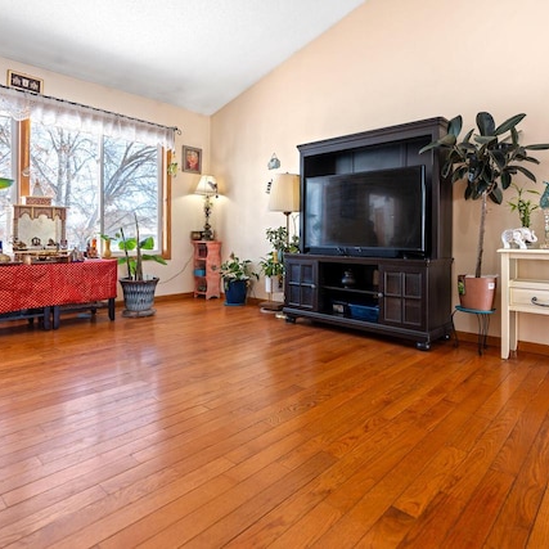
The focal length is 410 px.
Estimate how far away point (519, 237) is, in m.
2.885
